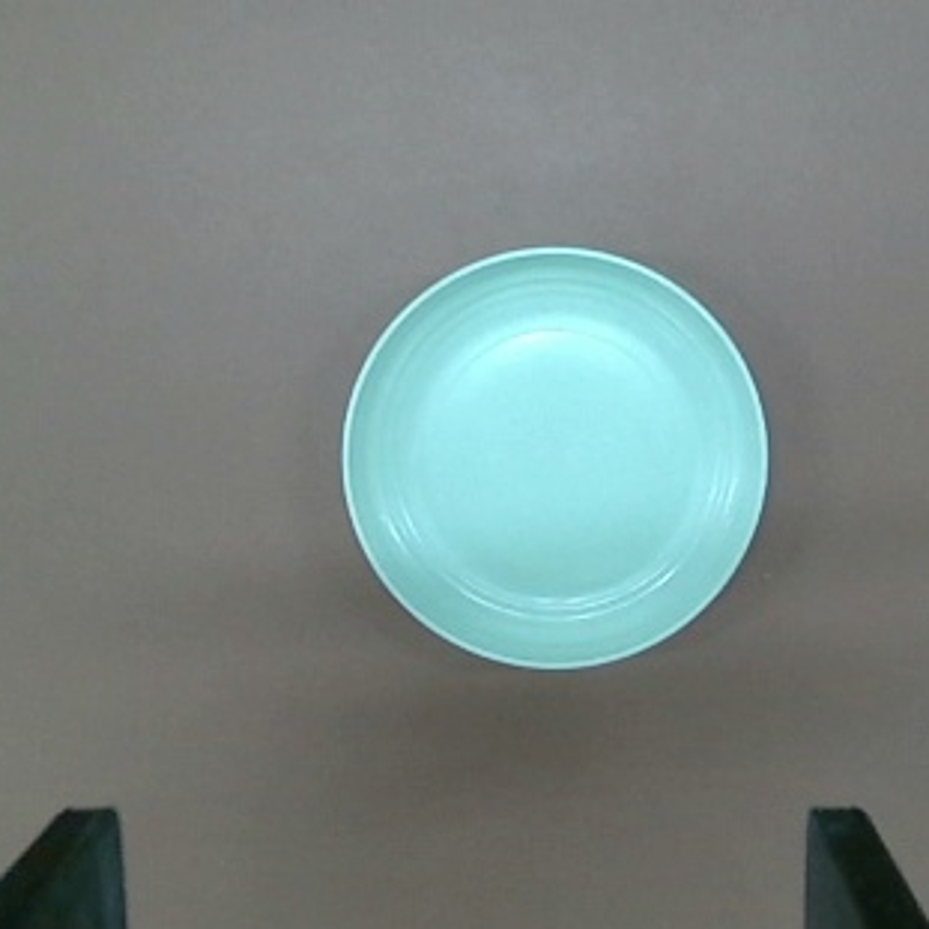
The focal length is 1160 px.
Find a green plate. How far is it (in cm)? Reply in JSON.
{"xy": [557, 455], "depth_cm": 56.0}
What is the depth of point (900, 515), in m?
0.564
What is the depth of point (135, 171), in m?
0.554
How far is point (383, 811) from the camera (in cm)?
57.9
